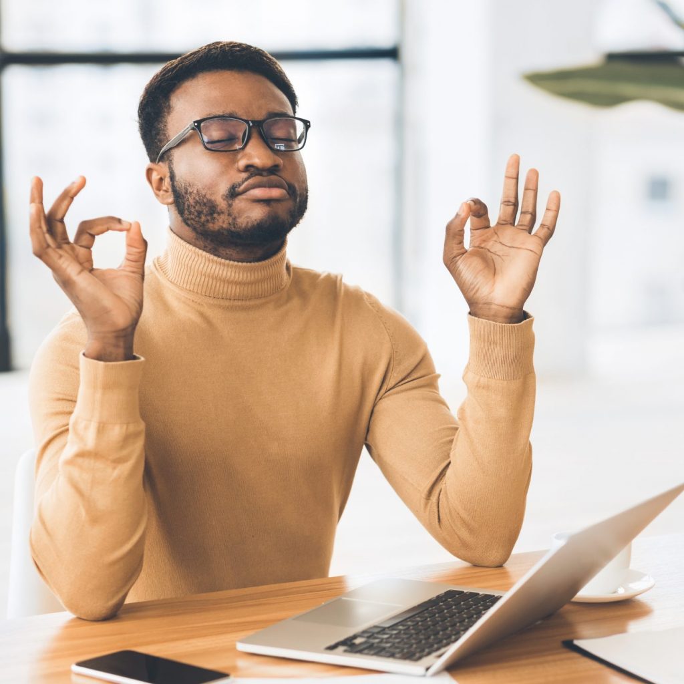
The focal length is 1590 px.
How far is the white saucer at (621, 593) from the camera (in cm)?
155.8
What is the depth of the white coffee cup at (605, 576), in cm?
155.2
